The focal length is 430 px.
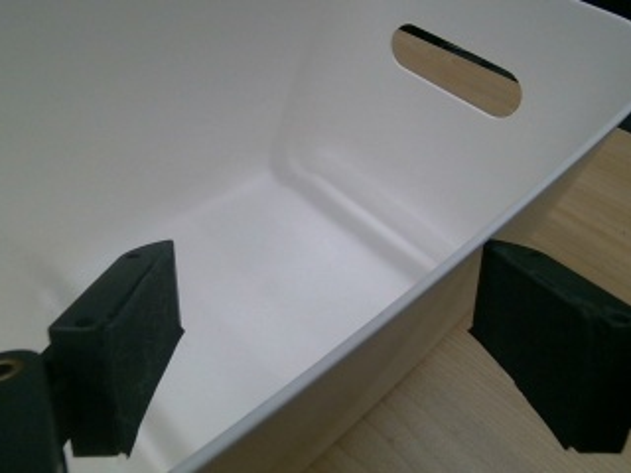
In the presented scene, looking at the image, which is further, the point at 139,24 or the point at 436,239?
the point at 436,239

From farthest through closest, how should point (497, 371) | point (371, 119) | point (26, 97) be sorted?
point (371, 119)
point (497, 371)
point (26, 97)

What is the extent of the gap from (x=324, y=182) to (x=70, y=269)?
0.566ft

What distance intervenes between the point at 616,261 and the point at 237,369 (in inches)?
10.08

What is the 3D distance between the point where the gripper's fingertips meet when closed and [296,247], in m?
0.161

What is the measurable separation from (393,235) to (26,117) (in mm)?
215

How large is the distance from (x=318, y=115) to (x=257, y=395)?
0.624 feet

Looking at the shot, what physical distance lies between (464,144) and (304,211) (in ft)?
0.354

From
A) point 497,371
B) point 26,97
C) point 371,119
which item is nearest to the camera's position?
point 26,97

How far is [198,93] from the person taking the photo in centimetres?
24.8

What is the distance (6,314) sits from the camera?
20.6cm

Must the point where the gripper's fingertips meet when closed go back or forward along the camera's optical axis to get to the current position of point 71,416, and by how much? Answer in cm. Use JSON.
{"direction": "back", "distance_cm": 5.2}

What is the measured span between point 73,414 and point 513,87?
0.463 metres

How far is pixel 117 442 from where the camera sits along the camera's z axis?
0.206ft

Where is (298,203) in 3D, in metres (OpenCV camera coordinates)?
(-0.012, -0.022, 0.296)

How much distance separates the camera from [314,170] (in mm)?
311

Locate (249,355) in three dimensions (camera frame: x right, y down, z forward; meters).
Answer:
(-0.035, 0.063, 0.225)

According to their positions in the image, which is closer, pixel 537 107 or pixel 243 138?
pixel 537 107

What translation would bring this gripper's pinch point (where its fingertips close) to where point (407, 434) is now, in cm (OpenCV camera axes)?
(4.1, 8.9, 9.5)

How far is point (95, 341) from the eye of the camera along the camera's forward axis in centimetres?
5.9

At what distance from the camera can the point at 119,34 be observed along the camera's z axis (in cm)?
20.4

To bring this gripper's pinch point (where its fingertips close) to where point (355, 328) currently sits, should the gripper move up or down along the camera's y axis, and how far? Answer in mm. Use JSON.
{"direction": "down", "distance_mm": 45}

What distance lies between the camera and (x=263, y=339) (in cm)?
23.1

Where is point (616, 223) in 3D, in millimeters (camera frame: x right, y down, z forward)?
(214, -9, 317)

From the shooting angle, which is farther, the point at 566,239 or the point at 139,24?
the point at 566,239

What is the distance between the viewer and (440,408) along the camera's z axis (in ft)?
0.714

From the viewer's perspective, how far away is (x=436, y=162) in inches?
10.52
